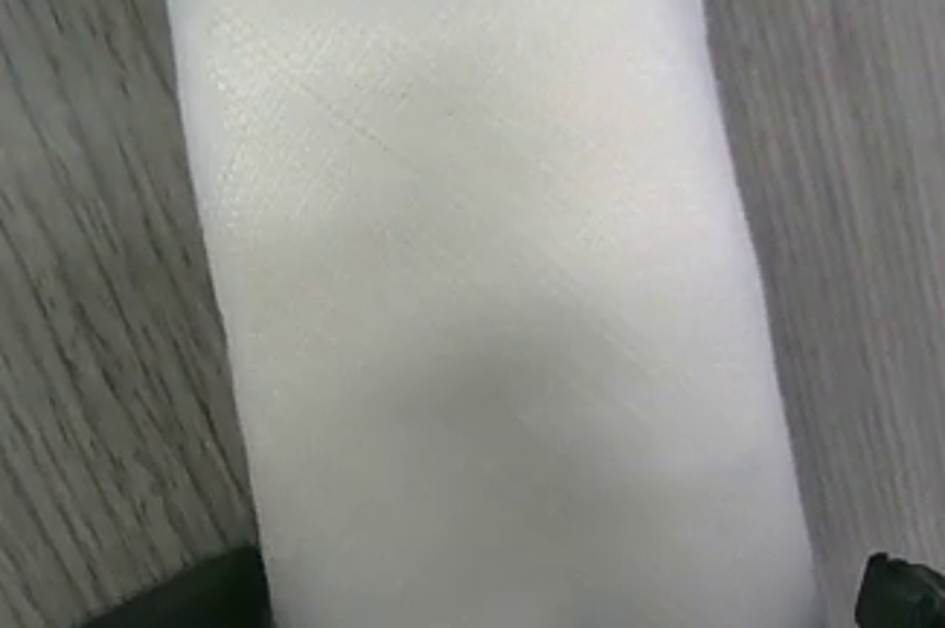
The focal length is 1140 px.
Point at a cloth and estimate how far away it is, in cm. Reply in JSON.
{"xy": [489, 286], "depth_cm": 11.4}
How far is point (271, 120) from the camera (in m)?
0.112
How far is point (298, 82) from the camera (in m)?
0.111
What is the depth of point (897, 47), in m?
0.163
